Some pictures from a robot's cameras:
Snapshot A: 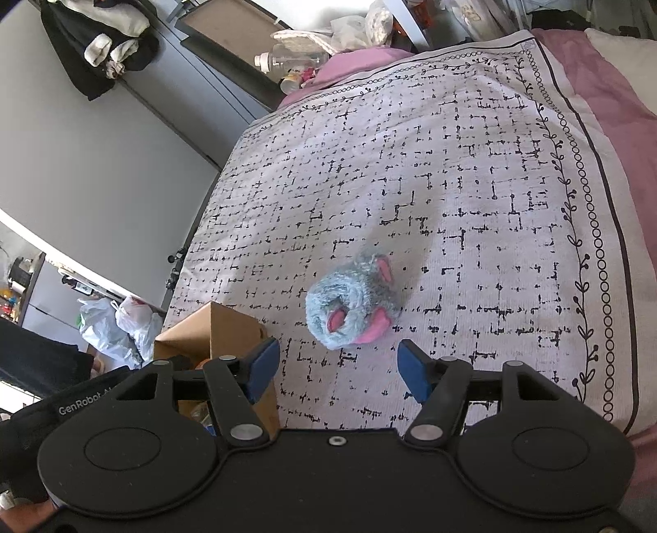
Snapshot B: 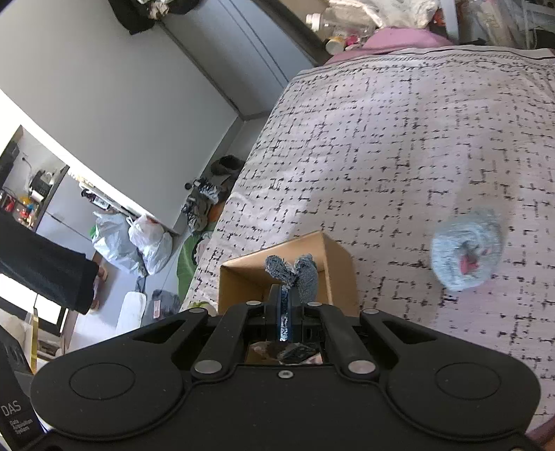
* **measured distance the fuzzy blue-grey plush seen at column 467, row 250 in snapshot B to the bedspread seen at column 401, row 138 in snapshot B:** 25 cm.
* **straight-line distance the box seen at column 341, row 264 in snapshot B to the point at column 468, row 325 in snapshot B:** 16 cm.
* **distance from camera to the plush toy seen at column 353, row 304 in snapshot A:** 26 cm.
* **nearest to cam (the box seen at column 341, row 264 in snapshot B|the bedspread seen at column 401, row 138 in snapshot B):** The box.
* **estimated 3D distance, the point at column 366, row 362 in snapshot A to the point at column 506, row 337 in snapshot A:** 14 cm.
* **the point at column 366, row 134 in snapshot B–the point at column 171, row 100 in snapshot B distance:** 127 cm.
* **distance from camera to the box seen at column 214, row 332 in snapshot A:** 31 cm.
